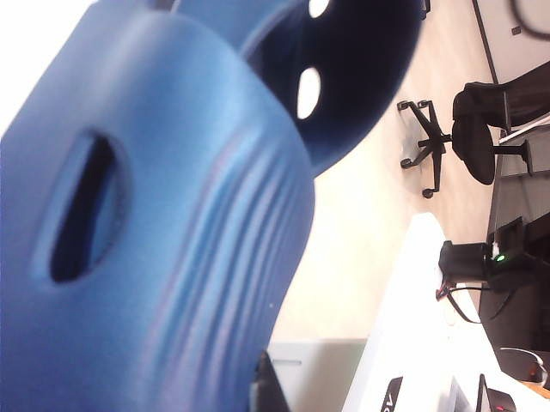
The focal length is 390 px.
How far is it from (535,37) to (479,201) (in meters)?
2.502

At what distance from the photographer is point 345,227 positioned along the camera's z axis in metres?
2.001

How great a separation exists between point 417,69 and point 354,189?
1515 mm

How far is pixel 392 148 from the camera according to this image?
8.450 feet

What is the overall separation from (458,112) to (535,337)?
7.912 feet

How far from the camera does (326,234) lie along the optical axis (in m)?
1.858

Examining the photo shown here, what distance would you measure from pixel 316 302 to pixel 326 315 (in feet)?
0.306

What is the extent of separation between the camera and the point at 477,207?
4.139 m

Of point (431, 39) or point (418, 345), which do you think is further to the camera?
point (431, 39)

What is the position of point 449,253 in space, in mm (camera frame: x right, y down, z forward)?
(267, 75, 627)

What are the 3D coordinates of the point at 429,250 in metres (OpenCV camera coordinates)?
(0.226, 0.067, 0.603)

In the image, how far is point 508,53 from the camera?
5271 mm

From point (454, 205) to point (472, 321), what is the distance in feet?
10.290

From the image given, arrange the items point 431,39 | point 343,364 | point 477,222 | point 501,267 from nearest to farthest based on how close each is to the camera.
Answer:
point 501,267, point 343,364, point 431,39, point 477,222

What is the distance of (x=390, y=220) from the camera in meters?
2.438

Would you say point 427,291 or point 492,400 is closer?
point 427,291

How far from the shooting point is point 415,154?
113.80 inches

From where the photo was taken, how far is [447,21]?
386.8 centimetres

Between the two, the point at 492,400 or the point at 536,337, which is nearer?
the point at 492,400

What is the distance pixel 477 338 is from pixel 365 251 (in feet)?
4.663

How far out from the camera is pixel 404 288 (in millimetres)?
519

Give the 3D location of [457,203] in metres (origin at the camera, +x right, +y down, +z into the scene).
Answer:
(1.609, -0.030, 3.598)

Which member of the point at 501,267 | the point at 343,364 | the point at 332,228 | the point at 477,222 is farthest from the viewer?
the point at 477,222
